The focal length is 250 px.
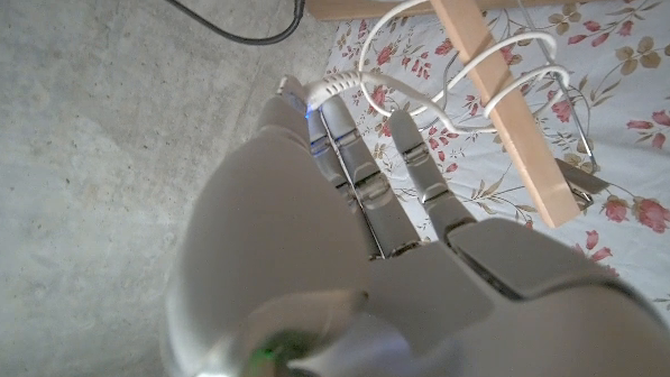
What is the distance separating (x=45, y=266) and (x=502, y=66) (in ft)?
3.674

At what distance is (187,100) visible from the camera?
766 mm

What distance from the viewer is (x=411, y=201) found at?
1.872 ft

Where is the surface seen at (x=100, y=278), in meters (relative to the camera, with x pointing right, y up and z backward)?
(-0.747, -0.264, -0.775)

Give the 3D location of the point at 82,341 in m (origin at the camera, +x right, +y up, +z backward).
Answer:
(-0.832, -0.464, -0.796)

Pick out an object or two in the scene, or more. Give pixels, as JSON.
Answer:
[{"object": "hanger", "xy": [501, 102]}]

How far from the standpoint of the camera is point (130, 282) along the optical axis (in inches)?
32.68

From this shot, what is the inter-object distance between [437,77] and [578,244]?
40.6 centimetres

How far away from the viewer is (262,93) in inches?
35.14

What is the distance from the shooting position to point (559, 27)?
44.7 centimetres

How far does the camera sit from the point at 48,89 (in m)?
0.596

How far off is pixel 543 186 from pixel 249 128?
0.855 metres

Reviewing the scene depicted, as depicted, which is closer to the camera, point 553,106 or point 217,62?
point 553,106

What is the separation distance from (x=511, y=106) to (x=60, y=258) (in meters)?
1.098

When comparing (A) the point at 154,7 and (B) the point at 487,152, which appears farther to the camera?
(A) the point at 154,7

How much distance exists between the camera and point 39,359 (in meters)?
0.739

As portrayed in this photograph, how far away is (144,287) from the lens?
33.96 inches

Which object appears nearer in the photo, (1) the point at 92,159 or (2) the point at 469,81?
(2) the point at 469,81
